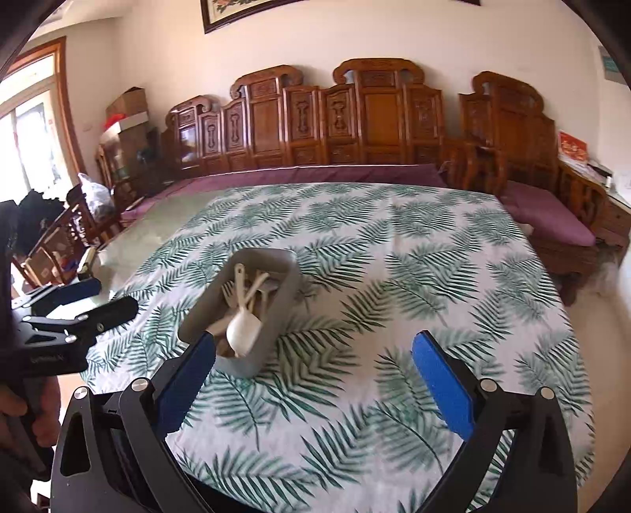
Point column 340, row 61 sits 1.033 meters from the camera.
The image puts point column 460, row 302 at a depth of 0.330 meters.
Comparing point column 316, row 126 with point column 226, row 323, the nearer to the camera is point column 226, row 323.
